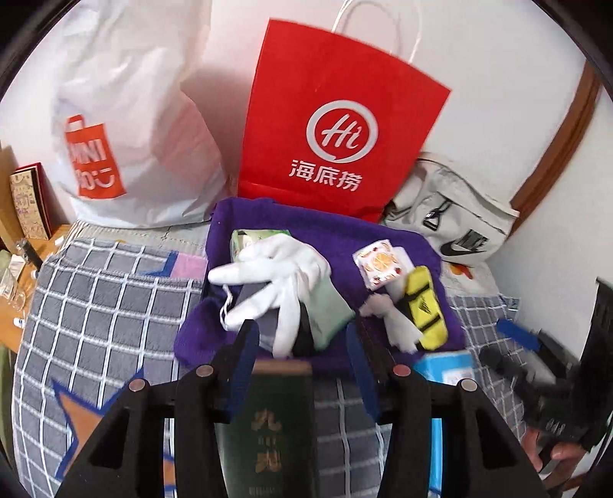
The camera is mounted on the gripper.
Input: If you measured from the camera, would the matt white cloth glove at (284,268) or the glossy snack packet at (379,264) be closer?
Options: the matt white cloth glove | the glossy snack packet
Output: the matt white cloth glove
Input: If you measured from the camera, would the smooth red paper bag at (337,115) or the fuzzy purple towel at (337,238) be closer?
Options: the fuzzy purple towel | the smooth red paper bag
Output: the smooth red paper bag
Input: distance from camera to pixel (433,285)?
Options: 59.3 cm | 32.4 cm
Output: 32.4 cm
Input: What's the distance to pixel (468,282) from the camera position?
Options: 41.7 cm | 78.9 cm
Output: 41.7 cm
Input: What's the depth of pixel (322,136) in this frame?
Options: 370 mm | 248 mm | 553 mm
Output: 248 mm
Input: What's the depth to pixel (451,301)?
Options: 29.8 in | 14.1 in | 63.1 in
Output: 14.1 in
